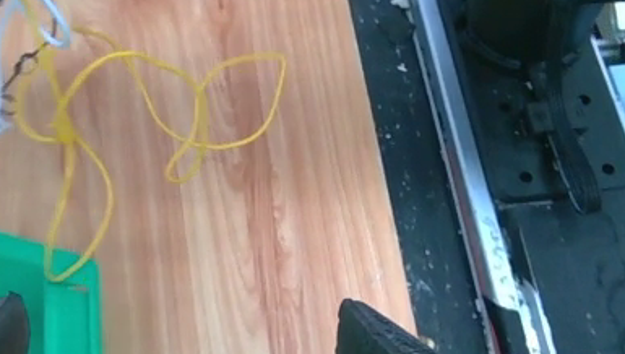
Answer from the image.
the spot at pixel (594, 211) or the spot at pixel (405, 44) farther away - The spot at pixel (405, 44).
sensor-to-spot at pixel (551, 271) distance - 35.5 centimetres.
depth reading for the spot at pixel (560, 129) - 37.6 centimetres.
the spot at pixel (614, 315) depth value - 34.6 centimetres.
